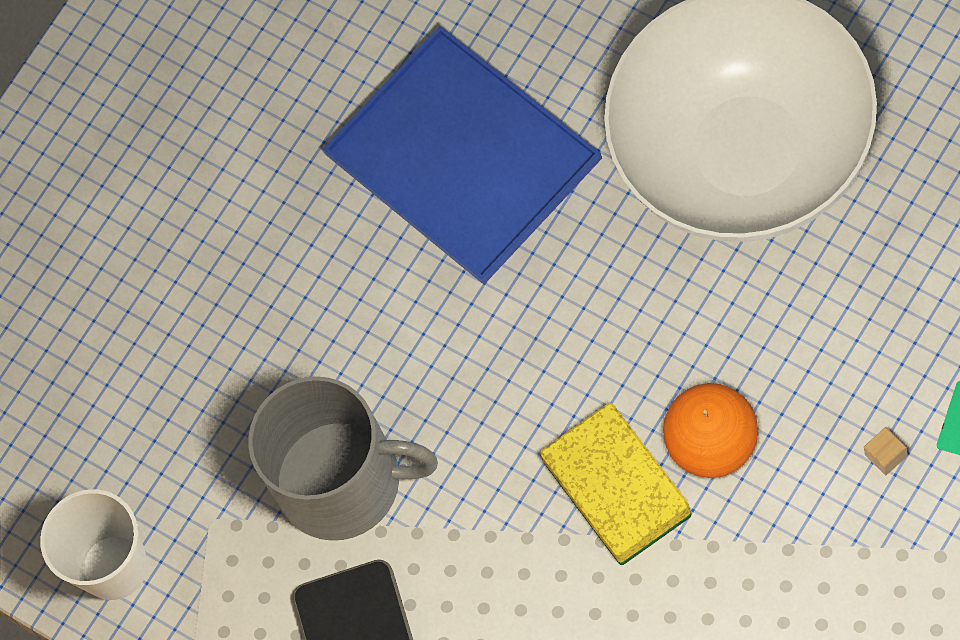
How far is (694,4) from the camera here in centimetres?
274.9

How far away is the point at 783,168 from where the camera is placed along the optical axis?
108.57 inches

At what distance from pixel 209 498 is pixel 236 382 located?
9.1 cm

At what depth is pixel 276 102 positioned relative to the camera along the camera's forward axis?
2843 millimetres

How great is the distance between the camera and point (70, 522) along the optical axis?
106.08 inches

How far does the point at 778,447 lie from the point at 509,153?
31.0 cm

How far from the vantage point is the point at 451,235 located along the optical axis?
278.0 centimetres

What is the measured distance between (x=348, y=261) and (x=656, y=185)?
0.238 metres

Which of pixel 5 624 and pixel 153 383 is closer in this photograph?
pixel 153 383

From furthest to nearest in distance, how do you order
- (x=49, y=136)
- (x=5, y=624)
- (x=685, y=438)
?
(x=5, y=624)
(x=49, y=136)
(x=685, y=438)

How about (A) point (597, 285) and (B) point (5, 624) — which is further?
(B) point (5, 624)

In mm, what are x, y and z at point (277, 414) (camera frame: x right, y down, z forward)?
(-145, 68, 2679)

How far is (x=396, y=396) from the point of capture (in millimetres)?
2744

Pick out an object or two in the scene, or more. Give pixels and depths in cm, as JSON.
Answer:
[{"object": "bowl", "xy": [740, 116], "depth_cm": 277.7}, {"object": "tray", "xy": [462, 154], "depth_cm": 280.1}]

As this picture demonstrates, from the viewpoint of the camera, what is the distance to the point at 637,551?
2666 millimetres

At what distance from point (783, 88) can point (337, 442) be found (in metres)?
0.424

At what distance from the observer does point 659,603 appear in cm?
265.9

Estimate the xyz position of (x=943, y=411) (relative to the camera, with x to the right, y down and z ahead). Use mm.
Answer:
(333, 66, 2678)
